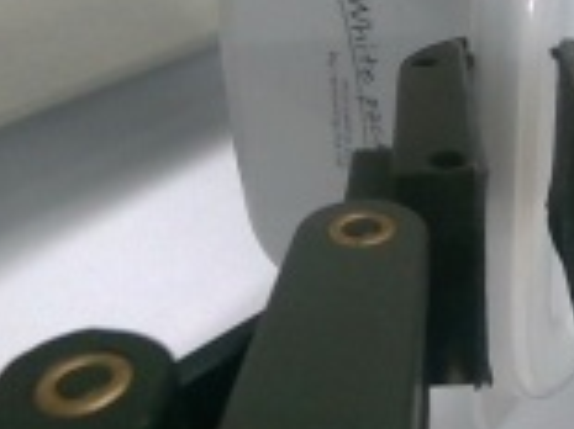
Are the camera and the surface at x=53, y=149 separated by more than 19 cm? yep
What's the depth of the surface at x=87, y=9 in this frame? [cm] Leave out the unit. 36.1
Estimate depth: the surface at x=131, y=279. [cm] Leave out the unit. 32.8
